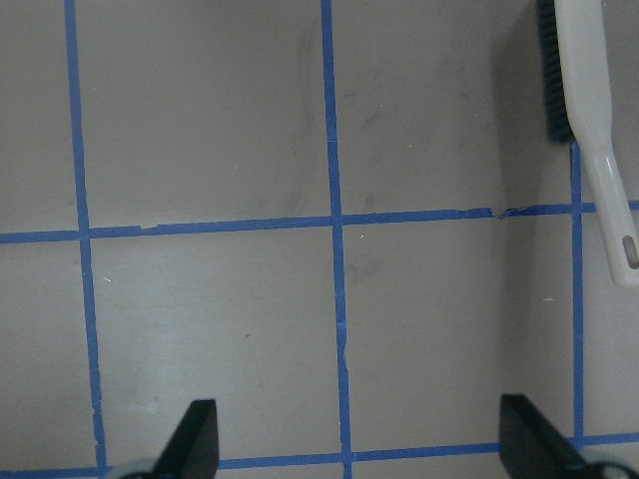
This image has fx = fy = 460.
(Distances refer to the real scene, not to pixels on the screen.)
How far apart, point to point, are the point at <17, 303> and the point at <493, 183>?
=> My estimate is 0.481 metres.
For the log: distance between the point at <53, 185> and the point at <134, 207>?
=> That's roughly 0.079 metres.
Kindly provide the distance between the point at <326, 271> and the point at <461, 113>.
=> ~0.203 metres
depth from camera for the point at <17, 303>
=> The camera is 0.448 metres from the point at <17, 303>.
Looking at this photo, what's the depth of the point at <134, 207>?
=> It's roughly 0.445 metres from the lens.
Need depth of the point at <461, 113> from the camera.
=> Looks like 0.448 metres.
